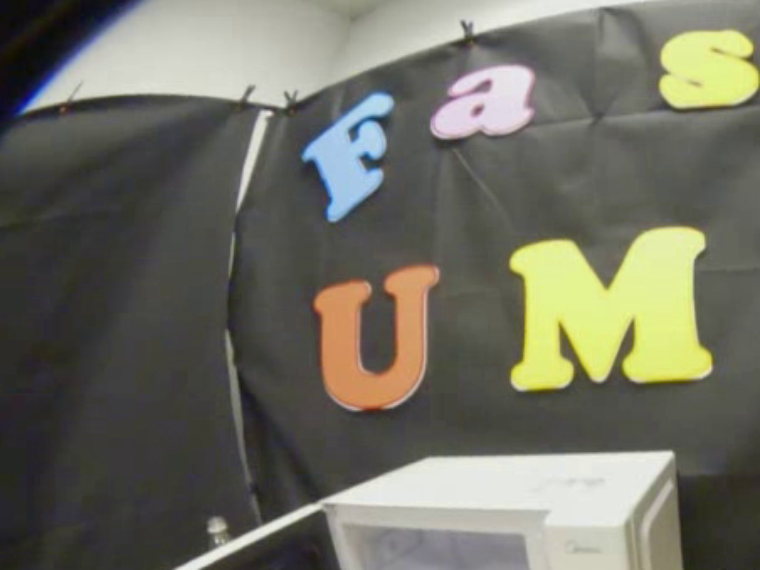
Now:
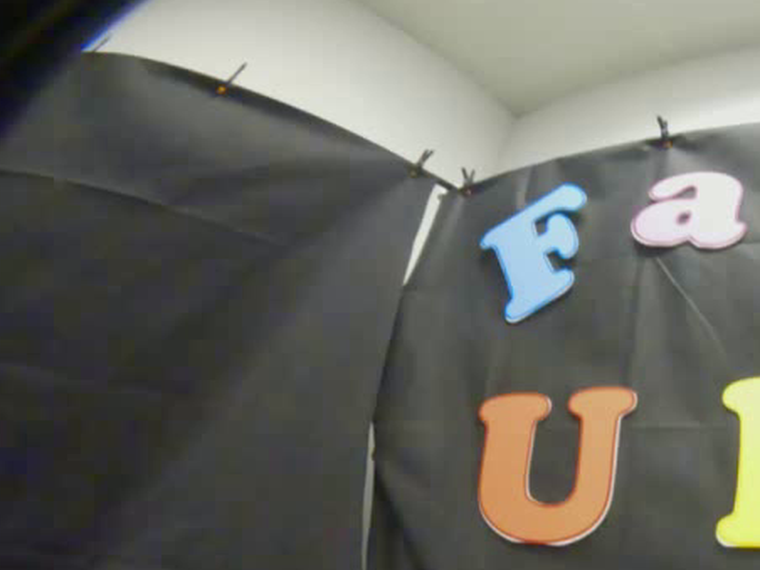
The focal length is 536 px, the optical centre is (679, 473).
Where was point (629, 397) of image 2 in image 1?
[433, 272]
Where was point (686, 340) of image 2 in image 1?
[479, 218]
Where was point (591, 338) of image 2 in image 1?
[399, 226]
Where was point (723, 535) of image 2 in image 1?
[517, 381]
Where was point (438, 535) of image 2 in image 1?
[294, 416]
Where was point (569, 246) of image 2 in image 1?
[378, 148]
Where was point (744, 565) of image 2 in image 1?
[537, 407]
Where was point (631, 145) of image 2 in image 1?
[437, 48]
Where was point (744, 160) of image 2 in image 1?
[538, 51]
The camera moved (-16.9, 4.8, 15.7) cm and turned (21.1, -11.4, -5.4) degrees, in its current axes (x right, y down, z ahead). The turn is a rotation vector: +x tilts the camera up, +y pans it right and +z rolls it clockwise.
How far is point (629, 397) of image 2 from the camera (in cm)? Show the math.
Match in image 1: (433, 272)
Lens distortion: too large to triangulate
Depth ~ 90.9 cm
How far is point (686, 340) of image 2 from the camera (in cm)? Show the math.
Match in image 1: (479, 218)
Lens distortion: too large to triangulate
Depth ~ 92.5 cm
